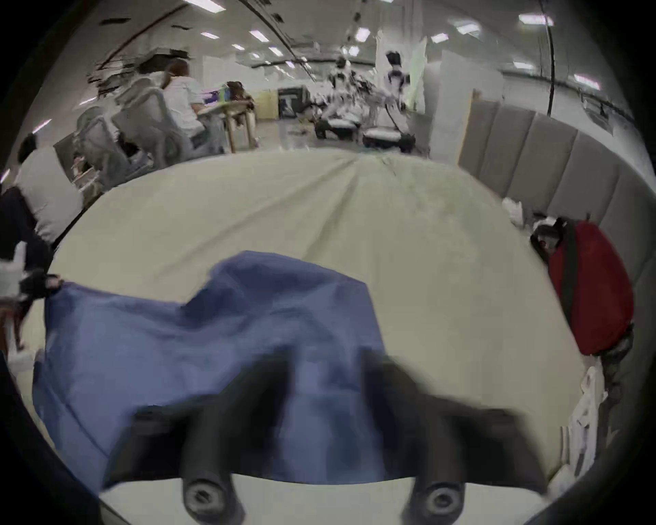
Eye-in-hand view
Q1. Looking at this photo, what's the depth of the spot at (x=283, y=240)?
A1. Approx. 263 millimeters.

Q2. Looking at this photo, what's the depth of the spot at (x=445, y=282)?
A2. Approx. 216 millimeters.

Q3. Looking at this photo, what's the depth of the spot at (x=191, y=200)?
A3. Approx. 365 millimeters.

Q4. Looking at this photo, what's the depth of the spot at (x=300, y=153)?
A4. Approx. 593 millimeters.

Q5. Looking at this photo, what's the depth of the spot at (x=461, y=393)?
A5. Approx. 124 millimeters.

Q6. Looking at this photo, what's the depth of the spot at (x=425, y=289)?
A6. Approx. 209 millimeters.

